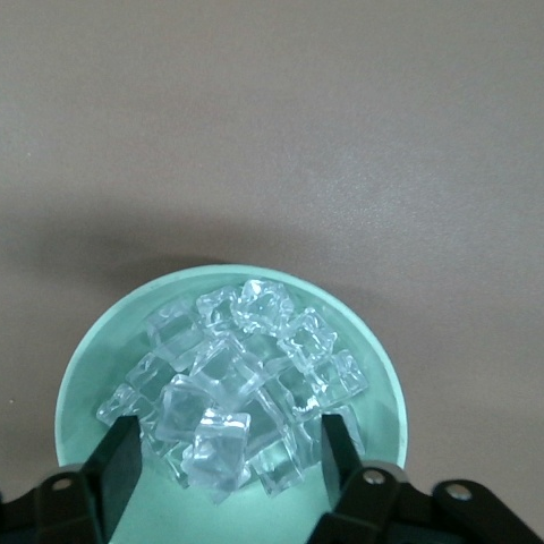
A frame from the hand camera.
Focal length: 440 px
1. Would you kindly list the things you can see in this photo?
A pale green bowl, a pile of clear ice-like cubes, two black gripper fingers and a plain greyish-brown surface.
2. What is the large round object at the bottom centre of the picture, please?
A pale green bowl
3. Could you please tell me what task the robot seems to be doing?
Picking up clear cubes
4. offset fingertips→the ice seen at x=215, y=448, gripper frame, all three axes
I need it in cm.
left by 0.8 cm, down by 2.0 cm, forward by 2.6 cm
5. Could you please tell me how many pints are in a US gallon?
Eight pints
